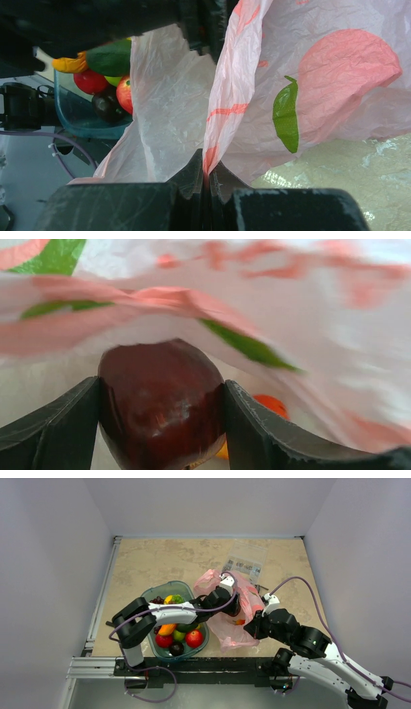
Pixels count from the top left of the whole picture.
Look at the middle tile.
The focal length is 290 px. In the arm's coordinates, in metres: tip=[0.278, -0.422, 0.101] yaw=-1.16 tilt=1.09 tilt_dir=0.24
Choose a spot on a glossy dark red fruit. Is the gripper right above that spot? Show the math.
Glossy dark red fruit: pixel (161, 410)
Where the gripper would land: (162, 386)
Error right in the image ≈ -0.008 m
Error up in the image ≈ -0.012 m
Image right, in the arm's axes = (cos(yaw), sin(yaw)) = (cos(-1.16), sin(-1.16)) = (0.399, -0.917)
Image up, in the arm's axes = (-sin(yaw), cos(yaw)) = (0.917, 0.399)
Move = error right × image right + error up × image up = -0.008 × (0.399, -0.917) + (-0.012) × (0.917, 0.399) = (-0.014, 0.003) m
Goal = tip + move = (0.278, -0.422) + (-0.014, 0.003) = (0.264, -0.419) m
Length of the move = √((-0.014)² + 0.003²) = 0.014 m
Lined up (within 0.02 m)? 0.014 < 0.02, so yes
